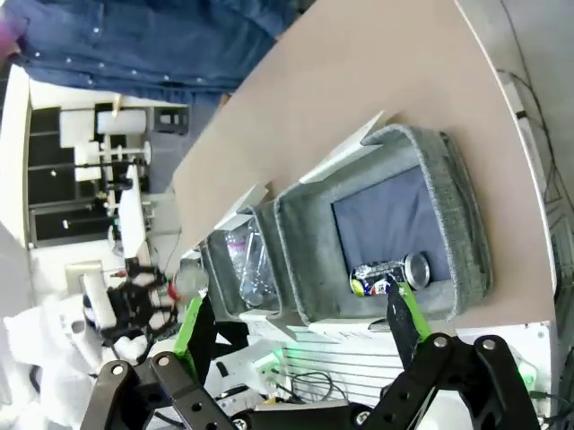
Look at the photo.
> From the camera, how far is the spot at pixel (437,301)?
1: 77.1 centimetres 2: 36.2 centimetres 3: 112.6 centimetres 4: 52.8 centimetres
2: 36.2 centimetres
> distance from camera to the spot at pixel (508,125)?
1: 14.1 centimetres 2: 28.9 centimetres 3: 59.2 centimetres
2: 28.9 centimetres
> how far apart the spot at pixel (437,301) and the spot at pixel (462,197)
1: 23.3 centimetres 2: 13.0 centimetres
2: 13.0 centimetres
